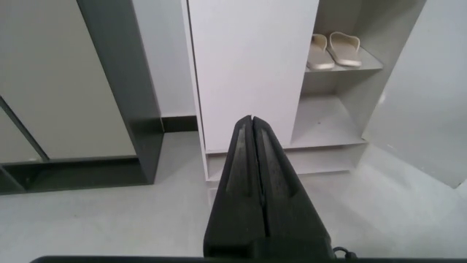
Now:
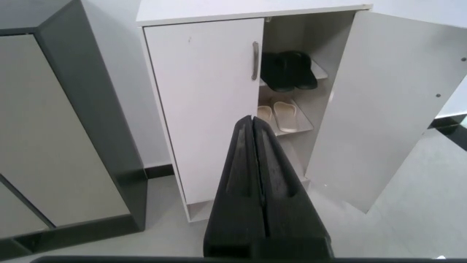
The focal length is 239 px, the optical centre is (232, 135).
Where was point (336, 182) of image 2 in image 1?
[411, 142]
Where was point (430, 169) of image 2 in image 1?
out of view
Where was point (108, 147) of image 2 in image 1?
[115, 56]
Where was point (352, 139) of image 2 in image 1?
[451, 68]
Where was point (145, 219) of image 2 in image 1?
[156, 172]
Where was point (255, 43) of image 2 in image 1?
out of view
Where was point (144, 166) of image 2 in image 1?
[162, 115]
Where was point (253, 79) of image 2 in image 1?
out of view
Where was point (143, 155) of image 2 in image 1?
[162, 104]
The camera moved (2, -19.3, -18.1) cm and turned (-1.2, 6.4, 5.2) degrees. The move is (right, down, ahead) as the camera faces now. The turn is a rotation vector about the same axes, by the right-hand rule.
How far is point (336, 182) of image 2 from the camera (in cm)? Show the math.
Match in image 1: (411, 142)
Lens distortion: small
Without the rotation = (411, 142) rotated by (1.2, -6.4, -5.2) degrees = (372, 123)
Parallax in y = 123 - 182 = -59 px
Pixels from centre = 123 - 135 = -12 px
Depth = (focal length * move down - pixels from centre * move ahead) / parallax = (239 * (-19.3) - (-12) * (-18.1)) / (-59) = (-4612.7 - 217.2) / (-59) = -4829.9 / (-59) = 81.9 cm
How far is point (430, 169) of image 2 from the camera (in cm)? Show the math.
Match in image 1: out of view, so can't triangulate
Depth ~ 110.7 cm
